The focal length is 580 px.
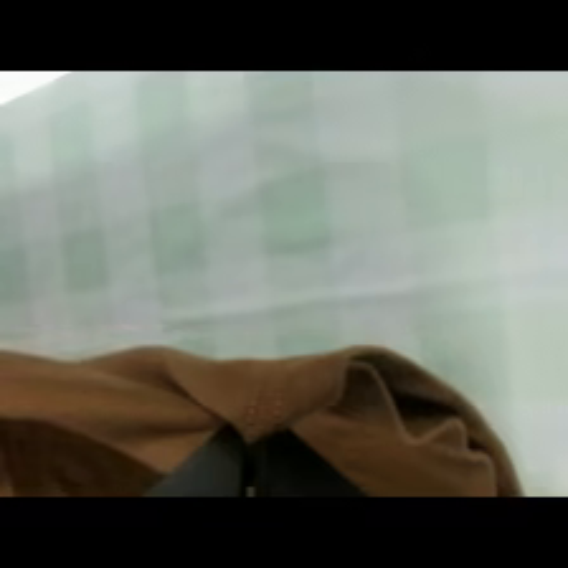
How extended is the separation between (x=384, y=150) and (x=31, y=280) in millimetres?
270

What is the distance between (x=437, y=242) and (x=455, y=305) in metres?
0.03

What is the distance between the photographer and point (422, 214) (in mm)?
278

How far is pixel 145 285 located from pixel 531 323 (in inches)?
8.74

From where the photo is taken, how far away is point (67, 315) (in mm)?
410

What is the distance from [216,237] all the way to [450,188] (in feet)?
0.43

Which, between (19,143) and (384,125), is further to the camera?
(19,143)

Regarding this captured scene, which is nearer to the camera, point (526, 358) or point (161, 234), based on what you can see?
point (526, 358)

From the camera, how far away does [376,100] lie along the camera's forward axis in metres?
0.29

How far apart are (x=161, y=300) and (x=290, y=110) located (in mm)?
138

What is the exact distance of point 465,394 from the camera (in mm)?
276

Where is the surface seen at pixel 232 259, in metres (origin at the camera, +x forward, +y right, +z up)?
(0.335, -0.008, 0.032)

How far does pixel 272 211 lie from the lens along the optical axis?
0.32m

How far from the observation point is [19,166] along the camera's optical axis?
1.394 feet

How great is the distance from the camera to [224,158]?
1.097ft

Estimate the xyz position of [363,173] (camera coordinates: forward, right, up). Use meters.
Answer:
(0.292, 0.059, 0.071)

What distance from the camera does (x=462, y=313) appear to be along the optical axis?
0.894 feet

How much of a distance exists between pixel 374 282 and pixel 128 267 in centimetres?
16.5

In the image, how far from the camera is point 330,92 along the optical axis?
302 millimetres

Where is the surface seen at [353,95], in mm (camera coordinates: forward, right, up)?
(295, 54, 112)
